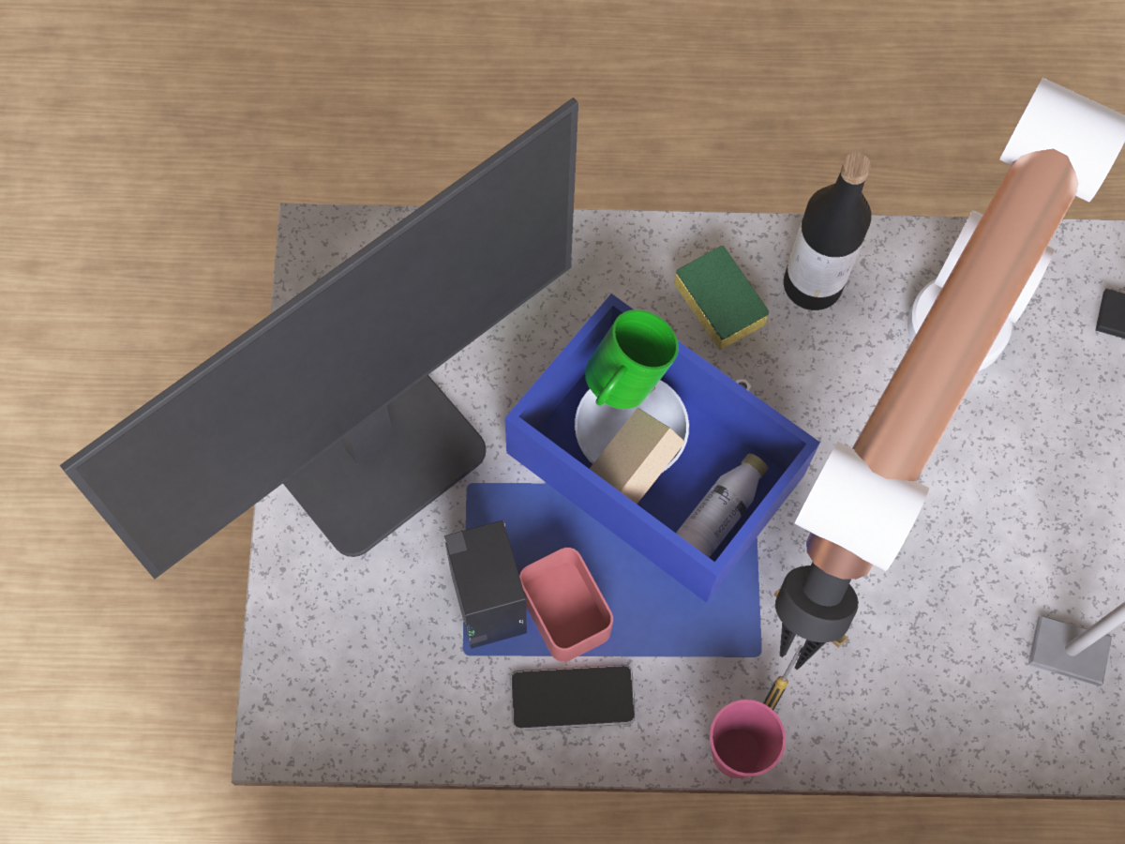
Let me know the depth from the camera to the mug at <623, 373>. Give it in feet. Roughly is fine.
6 ft
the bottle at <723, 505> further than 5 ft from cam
yep
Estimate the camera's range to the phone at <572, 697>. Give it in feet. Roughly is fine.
6 ft
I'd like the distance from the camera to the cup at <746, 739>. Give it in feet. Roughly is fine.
6 ft
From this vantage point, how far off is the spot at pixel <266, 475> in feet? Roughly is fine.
6 ft
